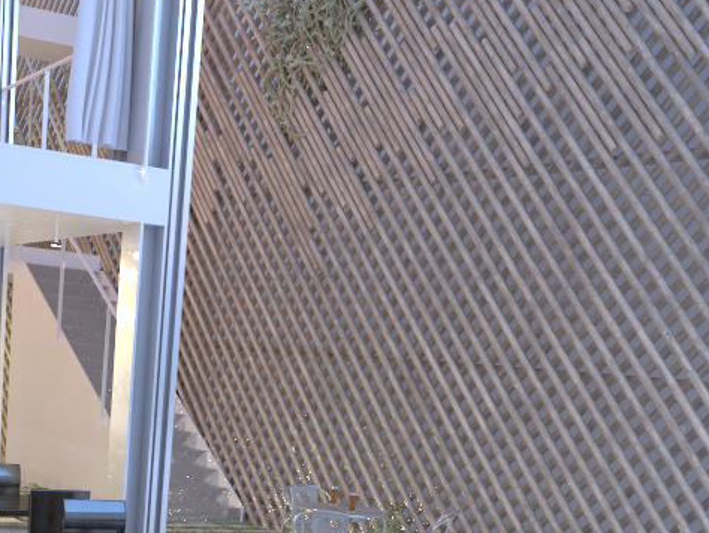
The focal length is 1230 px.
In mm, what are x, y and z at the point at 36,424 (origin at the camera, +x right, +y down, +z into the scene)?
(-1876, 899, 7242)

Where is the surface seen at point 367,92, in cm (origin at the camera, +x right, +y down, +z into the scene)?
(4, -73, 607)

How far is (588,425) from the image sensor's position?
4841 mm

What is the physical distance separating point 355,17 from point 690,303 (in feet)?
7.92

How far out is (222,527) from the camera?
609cm

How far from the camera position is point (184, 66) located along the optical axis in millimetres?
4040

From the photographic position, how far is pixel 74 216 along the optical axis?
3924 millimetres

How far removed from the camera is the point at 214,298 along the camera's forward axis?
689 centimetres

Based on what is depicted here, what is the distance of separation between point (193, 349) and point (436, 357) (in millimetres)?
1915

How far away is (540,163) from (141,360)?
1927 millimetres

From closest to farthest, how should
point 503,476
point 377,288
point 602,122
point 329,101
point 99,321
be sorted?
point 602,122 < point 377,288 < point 329,101 < point 503,476 < point 99,321

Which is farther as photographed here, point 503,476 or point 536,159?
point 503,476

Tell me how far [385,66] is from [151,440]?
2.58m

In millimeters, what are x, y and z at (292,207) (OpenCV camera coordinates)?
(-313, -258, 6413)

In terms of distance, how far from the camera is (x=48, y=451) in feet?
23.3

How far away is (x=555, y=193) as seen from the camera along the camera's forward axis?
16.7 ft

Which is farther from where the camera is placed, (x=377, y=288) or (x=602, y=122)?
(x=377, y=288)

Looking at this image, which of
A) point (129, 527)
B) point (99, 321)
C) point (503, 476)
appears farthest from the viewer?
point (99, 321)

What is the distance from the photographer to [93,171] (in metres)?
3.87

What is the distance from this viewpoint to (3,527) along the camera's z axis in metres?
4.03

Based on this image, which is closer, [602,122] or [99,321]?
[602,122]

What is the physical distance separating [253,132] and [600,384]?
2698 mm

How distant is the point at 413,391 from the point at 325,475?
0.71 meters
